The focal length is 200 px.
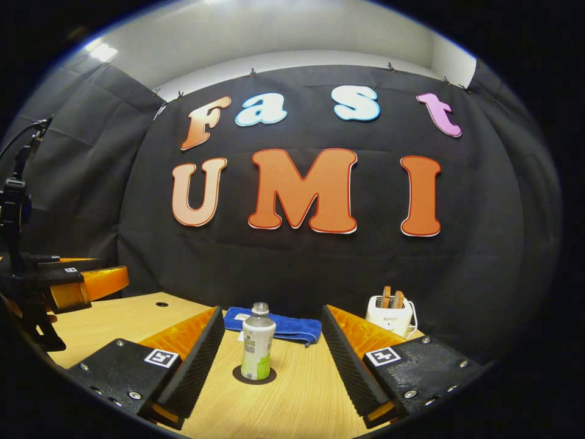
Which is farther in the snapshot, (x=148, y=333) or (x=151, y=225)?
(x=151, y=225)

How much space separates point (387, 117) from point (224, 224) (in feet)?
2.579

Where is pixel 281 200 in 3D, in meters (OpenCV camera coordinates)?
(-0.036, -0.069, 0.630)

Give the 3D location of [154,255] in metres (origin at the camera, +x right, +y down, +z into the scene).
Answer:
(-0.653, 0.195, 0.745)

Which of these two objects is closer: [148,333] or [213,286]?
[148,333]

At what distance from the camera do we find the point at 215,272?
2.159 ft

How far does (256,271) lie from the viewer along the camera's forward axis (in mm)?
623

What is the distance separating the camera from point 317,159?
0.627 m

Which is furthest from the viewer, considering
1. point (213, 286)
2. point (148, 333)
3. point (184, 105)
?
point (184, 105)

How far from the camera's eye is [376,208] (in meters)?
0.562

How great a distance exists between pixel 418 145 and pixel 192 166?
923 millimetres

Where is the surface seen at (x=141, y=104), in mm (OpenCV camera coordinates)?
(-1026, -953, 819)

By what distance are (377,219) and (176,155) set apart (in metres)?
0.946

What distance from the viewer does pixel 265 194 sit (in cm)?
64.7

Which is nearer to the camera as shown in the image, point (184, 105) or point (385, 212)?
point (385, 212)

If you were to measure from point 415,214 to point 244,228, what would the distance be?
57.1 cm

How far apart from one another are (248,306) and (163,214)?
0.601 meters

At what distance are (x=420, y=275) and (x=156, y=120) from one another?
5.571ft

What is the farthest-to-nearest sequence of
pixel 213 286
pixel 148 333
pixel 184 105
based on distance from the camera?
pixel 184 105 → pixel 213 286 → pixel 148 333

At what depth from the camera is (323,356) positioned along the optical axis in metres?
0.389

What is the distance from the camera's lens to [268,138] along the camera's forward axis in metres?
0.690

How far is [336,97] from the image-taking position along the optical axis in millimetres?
661

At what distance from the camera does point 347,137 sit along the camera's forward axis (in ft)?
2.034
